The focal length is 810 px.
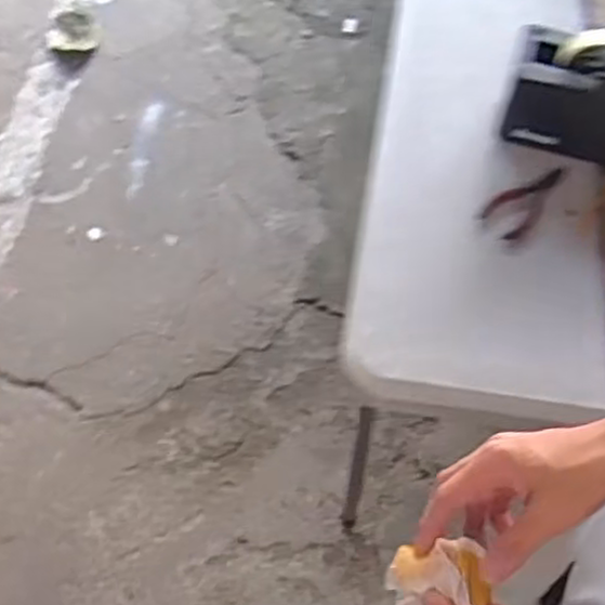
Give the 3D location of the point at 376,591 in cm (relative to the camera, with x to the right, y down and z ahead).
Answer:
(12.7, 50.1, 135.5)

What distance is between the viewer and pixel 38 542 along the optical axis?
4.702 feet

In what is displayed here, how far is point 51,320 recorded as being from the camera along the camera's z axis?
1.657 meters

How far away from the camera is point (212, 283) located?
1669mm

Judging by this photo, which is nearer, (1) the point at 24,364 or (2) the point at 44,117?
(1) the point at 24,364

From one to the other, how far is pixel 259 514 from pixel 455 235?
79.8 cm

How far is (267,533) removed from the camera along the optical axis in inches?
56.15

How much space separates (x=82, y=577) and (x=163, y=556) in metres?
0.144

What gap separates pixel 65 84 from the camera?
77.73 inches

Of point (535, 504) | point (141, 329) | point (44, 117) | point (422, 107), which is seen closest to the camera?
point (535, 504)

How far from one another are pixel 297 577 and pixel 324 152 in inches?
37.20

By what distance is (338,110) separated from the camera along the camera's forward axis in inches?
75.14

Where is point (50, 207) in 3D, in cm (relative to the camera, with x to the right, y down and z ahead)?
(-53.1, -19.5, 179.3)

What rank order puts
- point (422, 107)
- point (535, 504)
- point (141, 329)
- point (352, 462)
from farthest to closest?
point (141, 329) → point (352, 462) → point (422, 107) → point (535, 504)

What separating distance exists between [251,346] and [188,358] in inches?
4.93

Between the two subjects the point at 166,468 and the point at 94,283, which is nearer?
the point at 166,468

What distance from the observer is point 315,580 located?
4.509 feet

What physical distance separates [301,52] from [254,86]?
0.143 meters

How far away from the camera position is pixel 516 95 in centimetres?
82.8

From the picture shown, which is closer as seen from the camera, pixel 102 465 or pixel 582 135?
pixel 582 135

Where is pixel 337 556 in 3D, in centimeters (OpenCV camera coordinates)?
(6.1, 45.0, 139.4)

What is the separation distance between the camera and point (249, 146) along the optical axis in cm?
188.0

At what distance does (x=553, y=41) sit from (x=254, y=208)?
1.024 m
